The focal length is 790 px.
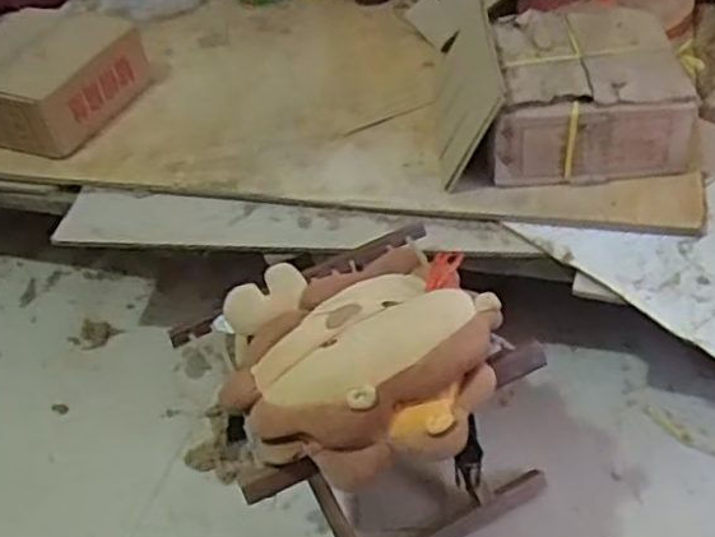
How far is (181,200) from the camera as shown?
1.191 meters

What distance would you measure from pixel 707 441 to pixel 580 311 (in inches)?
9.82

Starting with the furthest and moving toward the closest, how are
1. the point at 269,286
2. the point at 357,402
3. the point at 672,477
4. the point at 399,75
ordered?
1. the point at 399,75
2. the point at 672,477
3. the point at 269,286
4. the point at 357,402

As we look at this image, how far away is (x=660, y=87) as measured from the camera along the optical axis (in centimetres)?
105.9

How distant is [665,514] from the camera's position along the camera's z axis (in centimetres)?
103.4

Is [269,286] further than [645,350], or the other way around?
[645,350]

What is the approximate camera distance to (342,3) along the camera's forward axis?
1.526 m

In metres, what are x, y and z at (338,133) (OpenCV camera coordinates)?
(-0.031, -0.221, 1.287)

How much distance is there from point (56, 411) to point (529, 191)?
2.606ft

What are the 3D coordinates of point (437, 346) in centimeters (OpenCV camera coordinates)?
(8.5, 8.3, 84.2)

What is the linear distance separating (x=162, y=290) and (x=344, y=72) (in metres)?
0.510

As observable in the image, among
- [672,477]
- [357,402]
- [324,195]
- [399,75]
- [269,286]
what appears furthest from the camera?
[399,75]

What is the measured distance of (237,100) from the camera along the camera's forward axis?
4.596 ft

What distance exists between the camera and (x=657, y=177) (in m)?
1.108

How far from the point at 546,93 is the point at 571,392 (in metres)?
0.452

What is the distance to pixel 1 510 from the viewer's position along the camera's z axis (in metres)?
1.142

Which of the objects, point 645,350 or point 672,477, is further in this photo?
point 645,350

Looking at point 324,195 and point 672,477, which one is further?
point 324,195

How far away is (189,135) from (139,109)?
4.45 inches

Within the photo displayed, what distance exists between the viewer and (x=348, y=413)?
0.771m

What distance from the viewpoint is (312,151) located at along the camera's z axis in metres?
1.260

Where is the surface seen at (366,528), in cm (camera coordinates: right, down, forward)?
(1.1, 33.5, 102.6)

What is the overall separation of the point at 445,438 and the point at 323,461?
122 millimetres
